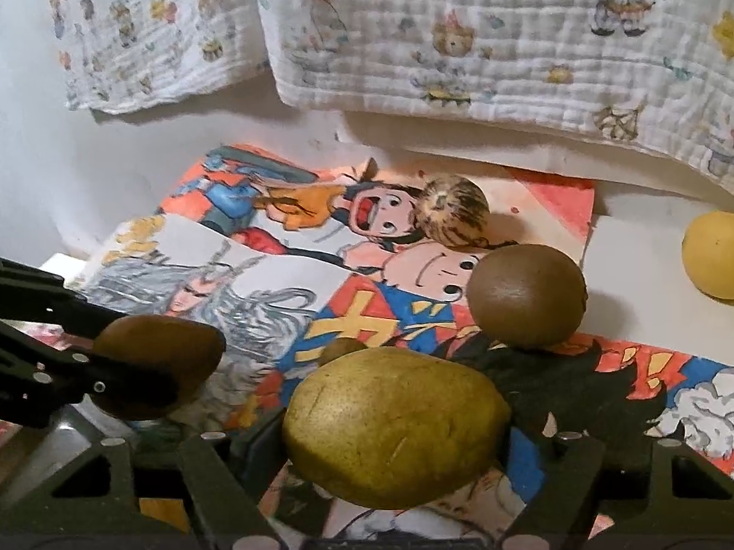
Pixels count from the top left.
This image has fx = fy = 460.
Not the length, the width: how wide is the green-yellow fruit at (391, 428) in cm?
Answer: 5.9 cm.
Seen from the camera, which is farther off, the green-yellow fruit at (391, 428) or the brown oval fruit at (525, 292)?
Answer: The brown oval fruit.
If you stretched a string from the brown oval fruit at (525, 292) straight to the green-yellow fruit at (391, 428), how long would it be in cm?
Answer: 12.7 cm.
